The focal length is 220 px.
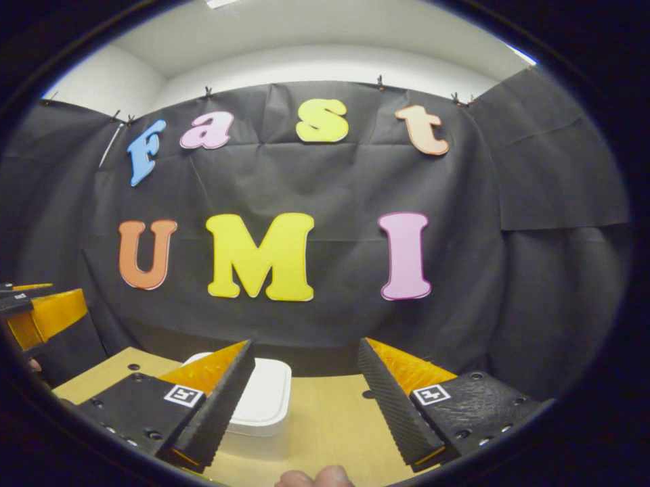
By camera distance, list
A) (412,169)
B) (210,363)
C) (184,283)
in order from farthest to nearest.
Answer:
(412,169) > (184,283) > (210,363)

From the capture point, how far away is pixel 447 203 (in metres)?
0.637

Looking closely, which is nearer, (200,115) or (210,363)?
(210,363)

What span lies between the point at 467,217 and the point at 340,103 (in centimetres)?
69.8

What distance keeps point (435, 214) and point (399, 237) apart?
16.1 cm

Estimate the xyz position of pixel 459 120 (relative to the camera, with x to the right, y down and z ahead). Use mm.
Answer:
(619, -632, 667)

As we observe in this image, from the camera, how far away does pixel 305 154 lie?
688mm

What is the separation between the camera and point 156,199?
0.616 metres

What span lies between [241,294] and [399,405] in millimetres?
635

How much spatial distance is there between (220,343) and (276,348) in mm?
195

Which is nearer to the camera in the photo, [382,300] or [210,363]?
[210,363]

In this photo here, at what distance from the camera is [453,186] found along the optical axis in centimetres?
64.0

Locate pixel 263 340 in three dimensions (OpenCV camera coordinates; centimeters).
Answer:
(-19.1, 34.8, 60.0)

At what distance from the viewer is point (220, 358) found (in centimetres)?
10.4

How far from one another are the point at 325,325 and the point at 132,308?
2.447 feet

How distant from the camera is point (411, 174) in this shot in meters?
0.665

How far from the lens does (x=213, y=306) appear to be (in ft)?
1.974

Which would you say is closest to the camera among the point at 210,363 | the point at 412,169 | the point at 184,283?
the point at 210,363

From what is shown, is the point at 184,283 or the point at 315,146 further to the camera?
the point at 315,146

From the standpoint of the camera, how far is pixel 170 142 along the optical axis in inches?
25.73

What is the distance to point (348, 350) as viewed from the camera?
62.7 centimetres

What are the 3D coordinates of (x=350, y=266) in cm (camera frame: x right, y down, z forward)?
(7.7, 7.9, 64.3)

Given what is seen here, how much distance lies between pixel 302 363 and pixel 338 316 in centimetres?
22.6
